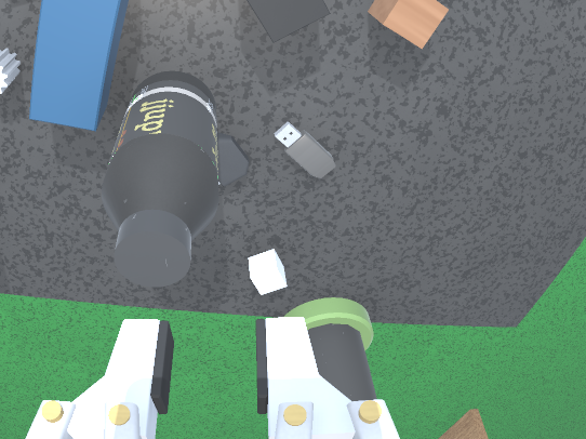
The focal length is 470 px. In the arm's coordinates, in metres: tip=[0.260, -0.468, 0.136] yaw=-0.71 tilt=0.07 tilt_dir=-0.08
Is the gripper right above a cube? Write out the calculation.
Cube: pixel (410, 17)
Going straight down, the gripper lands at: (210, 55)
Gap right in the picture ≈ 0.104 m
Gap up in the picture ≈ 0.030 m
Picture right, in the arm's axes = (cos(yaw), sin(yaw)) = (cos(-0.71), sin(-0.71)) = (0.758, -0.652)
Picture up, in the arm's axes = (-sin(yaw), cos(yaw)) = (0.652, 0.758)
Move = gap right × picture right + gap up × picture up = 0.104 × (0.758, -0.652) + 0.030 × (0.652, 0.758) = (0.098, -0.045) m
Target = tip + move = (0.260, -0.468) + (0.098, -0.045) = (0.358, -0.513) m
Distance to move = √(0.098² + (-0.045)²) = 0.108 m
Lined up (within 0.02 m)? 0.108 ≥ 0.02, so no
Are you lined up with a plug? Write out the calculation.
Plug: pixel (230, 160)
Going straight down, the gripper lands at: (210, 55)
Gap right in the picture ≈ 0.008 m
Gap up in the picture ≈ -0.066 m
Picture right, in the arm's axes = (cos(yaw), sin(yaw)) = (cos(-0.71), sin(-0.71)) = (0.758, -0.652)
Picture up, in the arm's axes = (-sin(yaw), cos(yaw)) = (0.652, 0.758)
Move = gap right × picture right + gap up × picture up = 0.008 × (0.758, -0.652) + (-0.066) × (0.652, 0.758) = (-0.037, -0.055) m
Target = tip + move = (0.260, -0.468) + (-0.037, -0.055) = (0.223, -0.523) m
Distance to move = √((-0.037)² + (-0.055)²) = 0.066 m
Lined up (within 0.02 m)? 0.066 ≥ 0.02, so no
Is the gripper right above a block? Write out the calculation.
Block: pixel (75, 61)
Going straight down, the gripper lands at: (210, 55)
Gap right in the picture ≈ -0.067 m
Gap up in the picture ≈ 0.017 m
Picture right, in the arm's axes = (cos(yaw), sin(yaw)) = (cos(-0.71), sin(-0.71)) = (0.758, -0.652)
Picture up, in the arm's axes = (-sin(yaw), cos(yaw)) = (0.652, 0.758)
Move = gap right × picture right + gap up × picture up = -0.067 × (0.758, -0.652) + 0.017 × (0.652, 0.758) = (-0.040, 0.057) m
Target = tip + move = (0.260, -0.468) + (-0.040, 0.057) = (0.220, -0.411) m
Distance to move = √((-0.040)² + 0.057²) = 0.070 m
Lined up (within 0.02 m)? 0.070 ≥ 0.02, so no
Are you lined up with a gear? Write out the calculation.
Gear: pixel (1, 69)
Going straight down, the gripper lands at: (210, 55)
Gap right in the picture ≈ -0.116 m
Gap up in the picture ≈ 0.015 m, after correcting for the viewing angle (in raw pixels, the point is below the landing spot)
Picture right, in the arm's axes = (cos(yaw), sin(yaw)) = (cos(-0.71), sin(-0.71)) = (0.758, -0.652)
Picture up, in the arm's axes = (-sin(yaw), cos(yaw)) = (0.652, 0.758)
Move = gap right × picture right + gap up × picture up = -0.116 × (0.758, -0.652) + 0.015 × (0.652, 0.758) = (-0.078, 0.087) m
Target = tip + move = (0.260, -0.468) + (-0.078, 0.087) = (0.182, -0.381) m
Distance to move = √((-0.078)² + 0.087²) = 0.117 m
Lined up (within 0.02 m)? 0.117 ≥ 0.02, so no
